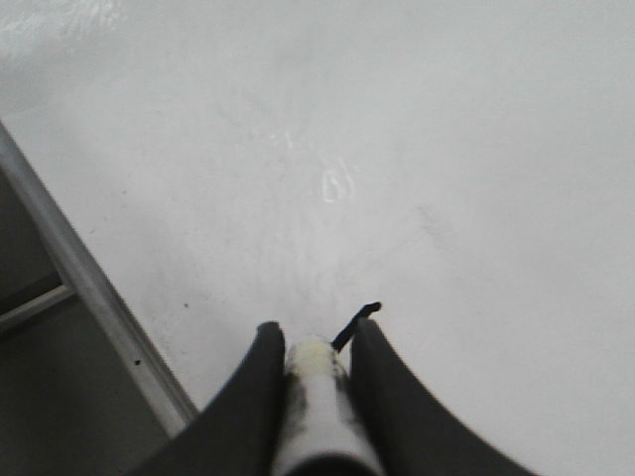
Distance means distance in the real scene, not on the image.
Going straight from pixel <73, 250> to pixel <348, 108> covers 18.6 cm.
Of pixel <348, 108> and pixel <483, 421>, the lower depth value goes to pixel <483, 421>.
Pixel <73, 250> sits 28.9 cm from the camera.
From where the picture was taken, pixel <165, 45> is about 28.5 cm away.
